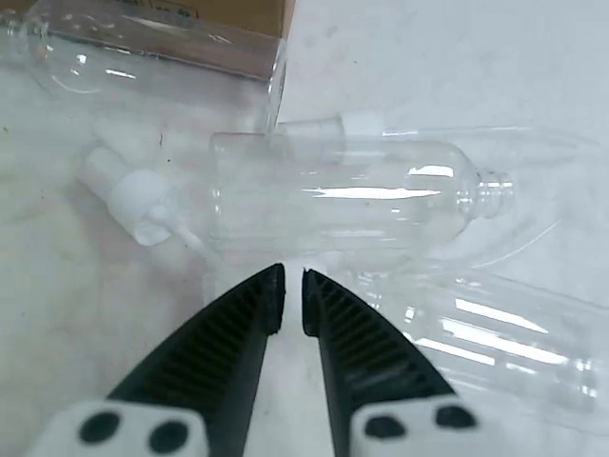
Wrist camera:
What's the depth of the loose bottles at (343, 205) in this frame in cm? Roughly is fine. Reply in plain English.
The camera is 18 cm from the loose bottles at (343, 205).
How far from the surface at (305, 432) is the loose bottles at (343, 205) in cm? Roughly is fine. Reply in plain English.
Straight line: 9 cm.
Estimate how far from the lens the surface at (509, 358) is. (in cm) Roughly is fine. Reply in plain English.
I'd say 17 cm.
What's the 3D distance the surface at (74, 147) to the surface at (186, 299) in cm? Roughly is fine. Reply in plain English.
Estimated: 8 cm.
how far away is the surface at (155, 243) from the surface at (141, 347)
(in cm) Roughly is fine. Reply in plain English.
It comes to 4 cm.
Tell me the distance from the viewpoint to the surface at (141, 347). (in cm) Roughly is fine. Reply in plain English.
Somewhere near 15 cm.
